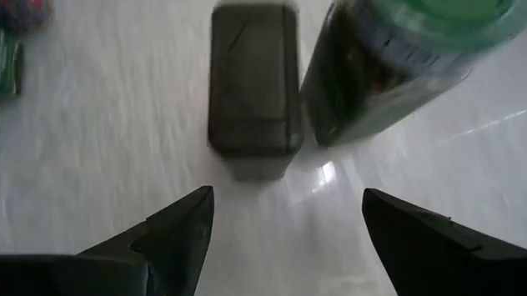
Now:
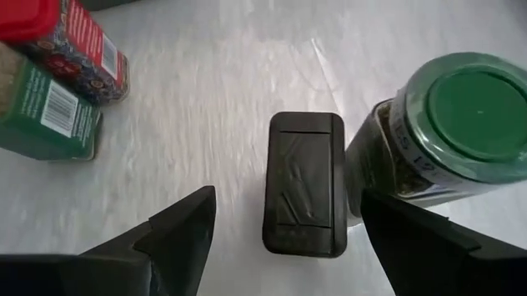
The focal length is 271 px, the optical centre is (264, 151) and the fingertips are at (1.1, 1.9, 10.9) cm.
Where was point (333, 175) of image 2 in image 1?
[286, 69]
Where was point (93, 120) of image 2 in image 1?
[9, 50]
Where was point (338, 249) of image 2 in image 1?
[292, 147]
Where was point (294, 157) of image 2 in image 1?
[240, 53]
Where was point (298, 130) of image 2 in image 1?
[244, 25]
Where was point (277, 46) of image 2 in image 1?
out of view
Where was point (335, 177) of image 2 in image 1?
[289, 70]
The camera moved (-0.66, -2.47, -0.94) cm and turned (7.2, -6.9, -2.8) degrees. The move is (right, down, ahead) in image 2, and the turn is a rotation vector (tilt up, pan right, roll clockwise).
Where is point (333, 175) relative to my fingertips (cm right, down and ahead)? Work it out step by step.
Match in image 1: (286, 69)
Lens distortion: small
Without the rotation = (286, 69) rotated by (-7.2, 6.9, 2.8) degrees = (321, 106)
Disparity in y = 106 − 175 = -69 px
Pixels from centre = 106 − 151 = -45 px
Depth = (focal length × move down − pixels from centre × move ahead) ÷ disparity = (271 × (-2.47) − (-45) × (-0.94)) ÷ (-69) = (-669.37 − 42.3) ÷ (-69) = -711.67 ÷ (-69) = 10.3 cm
Right of the camera = (x − centre x) × depth ÷ focal length = (333 − 264) × 10.3 ÷ 271 = 2.6 cm
Down from the camera = (y − centre y) × depth ÷ focal length = (175 − 151) × 10.3 ÷ 271 = 0.9 cm
From the fingertips = (right, down, depth) − fingertips = (2.6, 0.9, 10.3) − (1.1, 1.9, 10.9) = (1.5, -1.0, -0.6) cm
Is that point where the fingertips would close? maybe
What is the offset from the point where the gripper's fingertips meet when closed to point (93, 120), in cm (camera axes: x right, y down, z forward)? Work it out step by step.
Match in image 1: (9, 50)
Lens distortion: small
Without the rotation = (9, 50) rotated by (-7.2, 6.9, 2.8) degrees = (76, 85)
Disparity in y = 85 − 120 = -35 px
Pixels from centre = 85 − 151 = -66 px
Depth = (focal length × move down − pixels from centre × move ahead) ÷ disparity = (271 × (-2.47) − (-66) × (-0.94)) ÷ (-35) = (-669.37 − 62.04) ÷ (-35) = -731.41 ÷ (-35) = 20.9 cm
Right of the camera = (x − centre x) × depth ÷ focal length = (93 − 264) × 20.9 ÷ 271 = -13.2 cm
Down from the camera = (y − centre y) × depth ÷ focal length = (120 − 151) × 20.9 ÷ 271 = -2.4 cm
From the fingertips = (right, down, depth) − fingertips = (-13.2, -2.4, 20.9) − (1.1, 1.9, 10.9) = (-14.3, -4.3, 10.0) cm
Is that point where the fingertips would close? no
